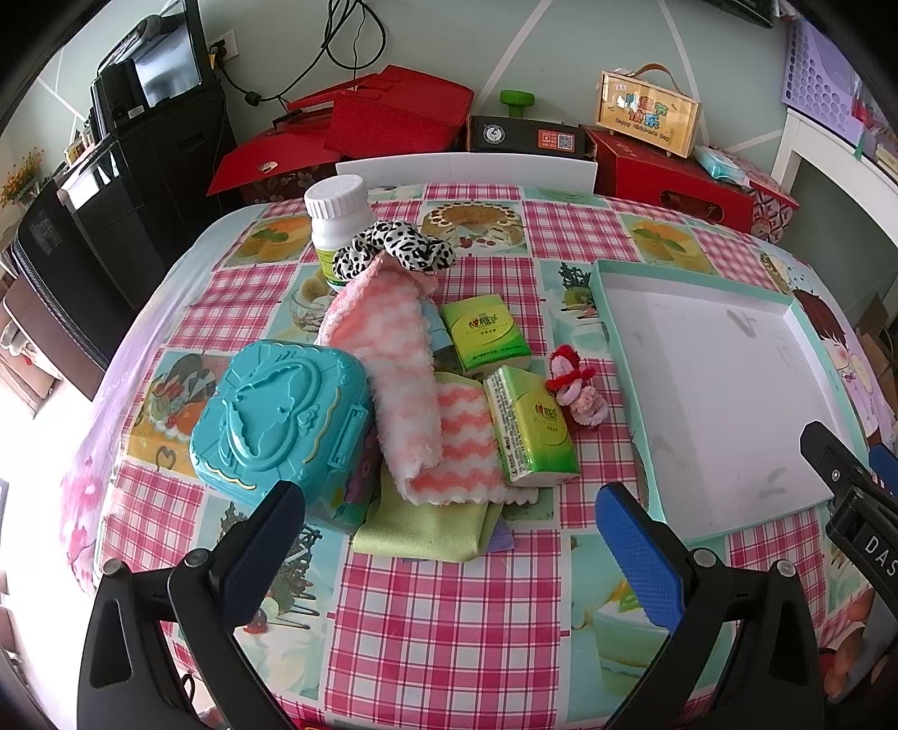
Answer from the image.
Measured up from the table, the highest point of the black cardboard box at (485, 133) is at 0.074 meters.
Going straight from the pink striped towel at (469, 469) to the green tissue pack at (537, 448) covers 0.035 meters.
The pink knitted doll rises 0.035 meters from the table.
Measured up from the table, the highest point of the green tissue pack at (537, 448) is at 0.042 meters.
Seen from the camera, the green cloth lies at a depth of 0.158 meters.
